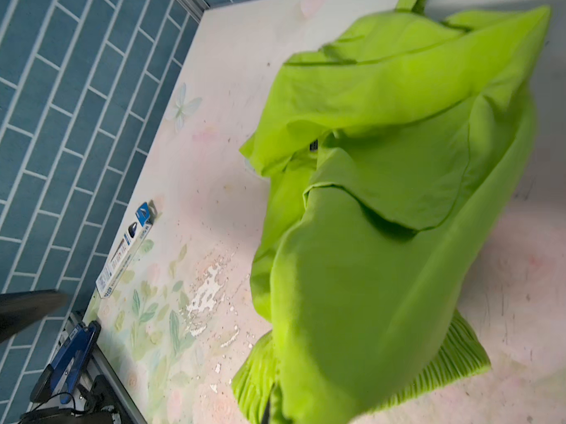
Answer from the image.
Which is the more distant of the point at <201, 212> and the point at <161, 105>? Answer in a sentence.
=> The point at <161, 105> is more distant.
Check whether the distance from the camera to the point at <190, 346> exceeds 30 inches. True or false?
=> False.
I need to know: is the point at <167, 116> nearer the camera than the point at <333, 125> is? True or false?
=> False.
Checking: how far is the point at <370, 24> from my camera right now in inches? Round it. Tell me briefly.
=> 13 inches or so.
